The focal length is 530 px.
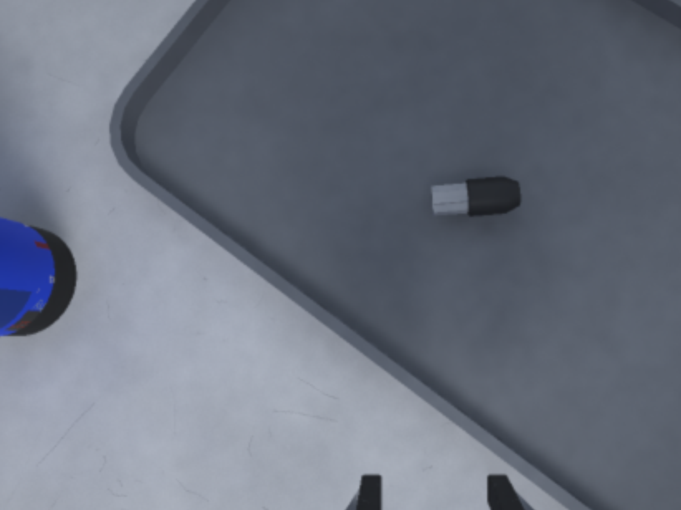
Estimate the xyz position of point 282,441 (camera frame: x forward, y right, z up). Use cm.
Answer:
(23.2, -2.4, -8.0)

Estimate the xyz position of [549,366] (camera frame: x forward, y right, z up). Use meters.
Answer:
(0.214, 0.088, -0.047)

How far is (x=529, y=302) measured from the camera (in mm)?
219

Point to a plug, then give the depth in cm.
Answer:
(476, 197), 21.5 cm

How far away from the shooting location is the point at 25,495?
0.248 metres

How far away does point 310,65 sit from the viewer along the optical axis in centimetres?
25.1

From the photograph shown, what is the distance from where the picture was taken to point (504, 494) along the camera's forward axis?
0.132m

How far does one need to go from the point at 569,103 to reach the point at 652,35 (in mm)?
49

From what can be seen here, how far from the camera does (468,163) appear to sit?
0.232 m

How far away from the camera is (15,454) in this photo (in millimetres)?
251

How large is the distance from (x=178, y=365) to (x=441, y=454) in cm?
12.2

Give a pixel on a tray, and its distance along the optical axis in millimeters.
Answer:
[632,230], 216 millimeters

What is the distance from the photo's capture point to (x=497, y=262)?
22.4 cm

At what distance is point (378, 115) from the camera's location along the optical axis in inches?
9.55
